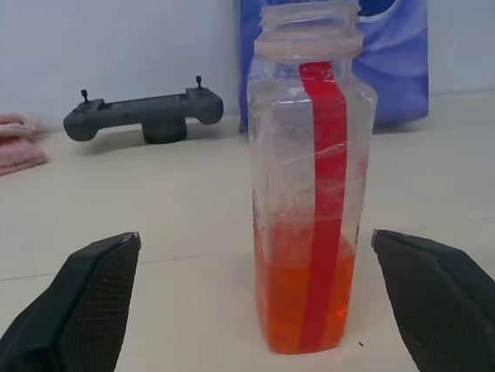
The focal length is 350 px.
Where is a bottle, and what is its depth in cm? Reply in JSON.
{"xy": [312, 113], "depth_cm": 12.0}
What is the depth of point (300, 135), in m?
0.123
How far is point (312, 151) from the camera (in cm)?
12.5
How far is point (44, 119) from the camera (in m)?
0.527
